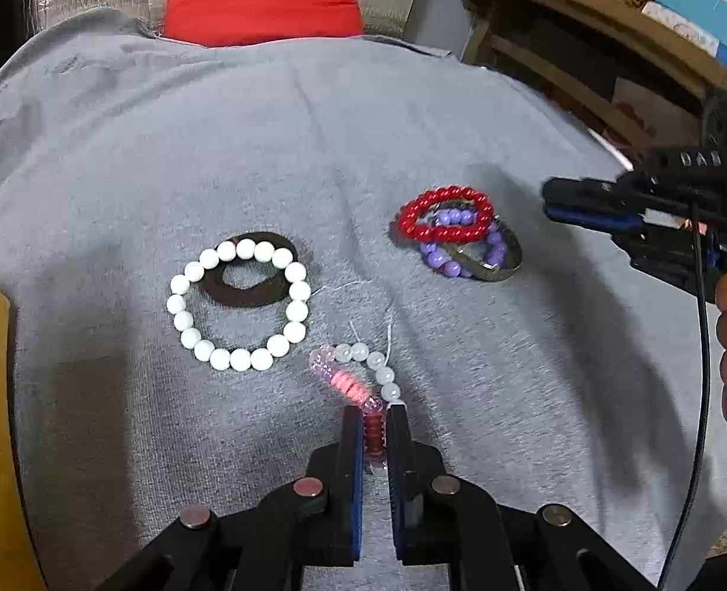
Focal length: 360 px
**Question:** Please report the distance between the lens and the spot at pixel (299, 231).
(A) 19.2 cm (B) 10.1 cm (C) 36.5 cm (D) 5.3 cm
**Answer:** (A) 19.2 cm

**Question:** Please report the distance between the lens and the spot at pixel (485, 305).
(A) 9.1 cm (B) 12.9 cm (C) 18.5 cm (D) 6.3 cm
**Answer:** (C) 18.5 cm

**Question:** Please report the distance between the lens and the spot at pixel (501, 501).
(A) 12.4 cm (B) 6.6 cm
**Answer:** (A) 12.4 cm

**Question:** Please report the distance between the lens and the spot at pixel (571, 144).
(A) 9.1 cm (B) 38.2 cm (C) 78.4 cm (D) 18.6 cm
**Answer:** (B) 38.2 cm

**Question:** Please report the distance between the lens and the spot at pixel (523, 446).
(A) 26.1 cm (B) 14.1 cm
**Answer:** (B) 14.1 cm

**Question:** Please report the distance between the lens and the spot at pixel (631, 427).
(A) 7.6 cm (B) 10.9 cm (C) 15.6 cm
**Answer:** (C) 15.6 cm

